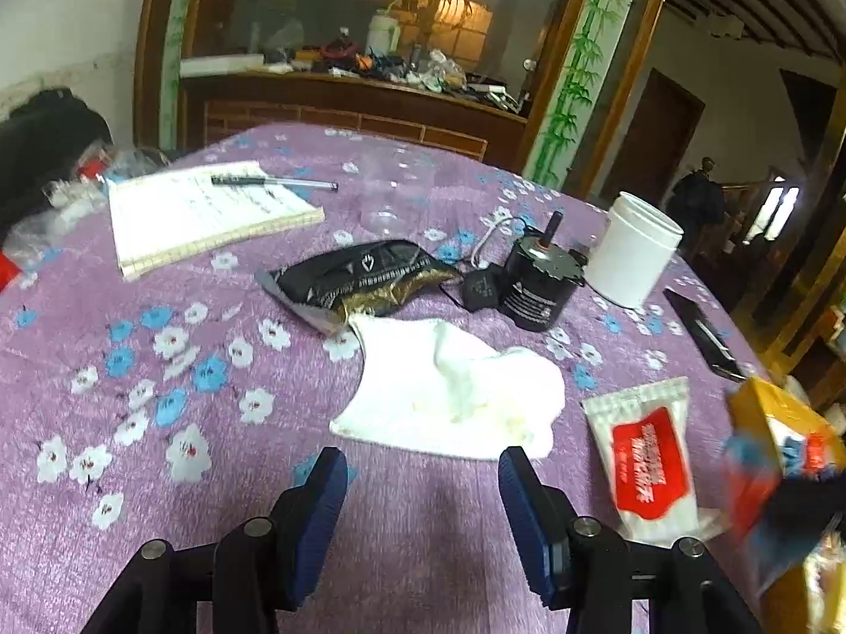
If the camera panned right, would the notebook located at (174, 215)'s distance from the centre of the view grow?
yes

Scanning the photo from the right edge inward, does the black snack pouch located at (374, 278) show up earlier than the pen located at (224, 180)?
yes

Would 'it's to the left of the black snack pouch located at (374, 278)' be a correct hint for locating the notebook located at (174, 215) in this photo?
yes

